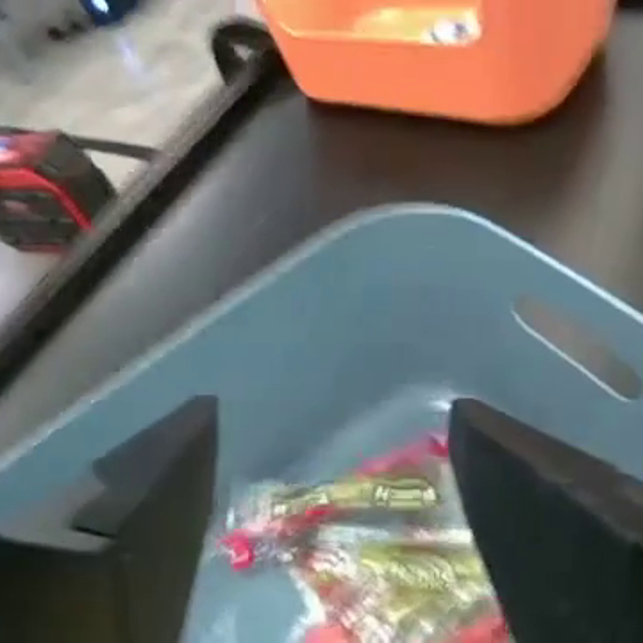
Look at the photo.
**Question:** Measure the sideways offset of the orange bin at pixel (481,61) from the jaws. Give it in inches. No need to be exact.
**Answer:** Right 5 inches

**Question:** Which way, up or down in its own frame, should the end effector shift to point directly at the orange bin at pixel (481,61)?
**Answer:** Up

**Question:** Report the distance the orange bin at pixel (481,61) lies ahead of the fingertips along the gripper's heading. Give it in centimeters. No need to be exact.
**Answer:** 33 centimeters

